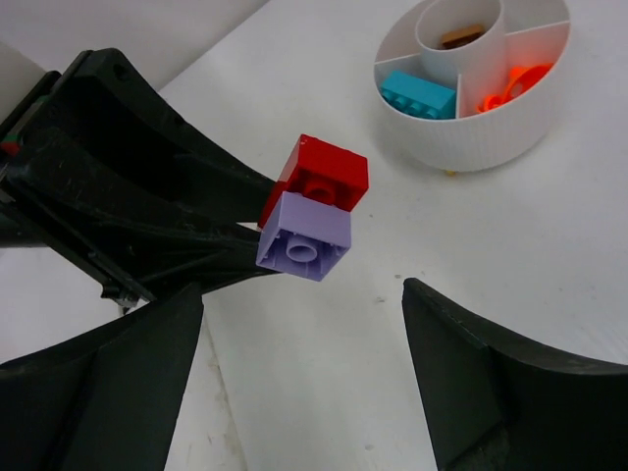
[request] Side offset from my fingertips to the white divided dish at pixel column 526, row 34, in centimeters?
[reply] right: 16.1cm
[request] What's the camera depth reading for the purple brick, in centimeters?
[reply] 15.5cm
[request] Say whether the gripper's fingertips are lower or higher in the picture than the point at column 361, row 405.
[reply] higher
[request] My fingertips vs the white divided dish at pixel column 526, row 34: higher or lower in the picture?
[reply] lower
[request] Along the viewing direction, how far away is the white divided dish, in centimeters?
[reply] 28.3cm
